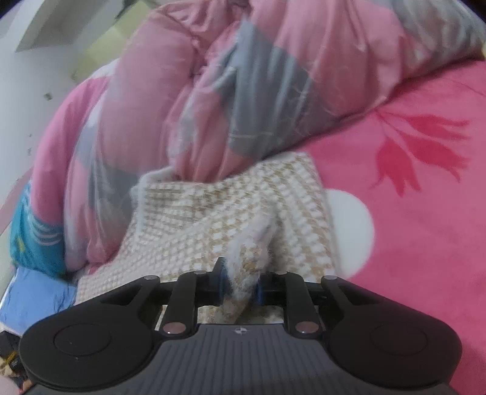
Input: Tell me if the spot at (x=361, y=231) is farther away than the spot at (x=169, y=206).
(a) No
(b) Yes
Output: a
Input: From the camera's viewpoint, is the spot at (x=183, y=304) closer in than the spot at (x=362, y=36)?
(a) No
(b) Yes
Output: b
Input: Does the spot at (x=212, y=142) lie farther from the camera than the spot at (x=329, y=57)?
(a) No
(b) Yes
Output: b
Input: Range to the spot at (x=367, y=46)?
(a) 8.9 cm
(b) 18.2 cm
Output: b
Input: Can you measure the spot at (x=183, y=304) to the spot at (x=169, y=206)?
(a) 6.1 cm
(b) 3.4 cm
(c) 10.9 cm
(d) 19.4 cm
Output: d
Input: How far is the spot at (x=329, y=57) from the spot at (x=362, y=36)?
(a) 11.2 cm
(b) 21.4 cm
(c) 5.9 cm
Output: c
